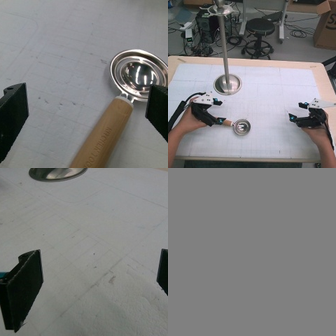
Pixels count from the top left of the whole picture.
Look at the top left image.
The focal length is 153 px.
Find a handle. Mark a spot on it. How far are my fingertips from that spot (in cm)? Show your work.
Where the fingertips would meet: at (85, 94), depth ≈ 11.4 cm
Handle: at (106, 133), depth ≈ 13.2 cm
Ahead = object depth − fingertip depth = 13.2 − 11.4 = 1.8 cm
Right of the fingertips ≈ 2.0 cm
Down from the fingertips ≈ 3.5 cm
Distance = √(ahead² + right² + down²) = √(1.8² + 2.0² + 3.5²) = 4.4 cm
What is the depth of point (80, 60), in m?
0.203
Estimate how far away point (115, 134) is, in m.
0.133
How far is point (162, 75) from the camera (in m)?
0.182
